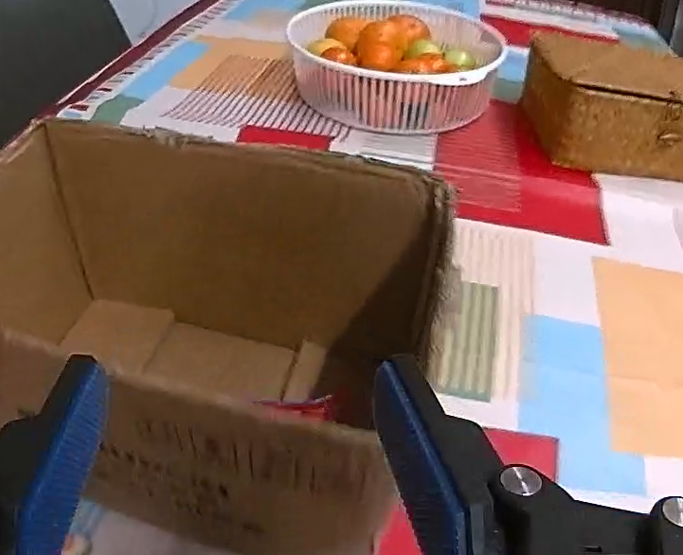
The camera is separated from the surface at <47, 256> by 32.9 cm.
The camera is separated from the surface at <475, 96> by 59.2 cm.
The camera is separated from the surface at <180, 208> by 31.7 cm.
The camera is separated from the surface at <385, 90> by 55.4 cm.
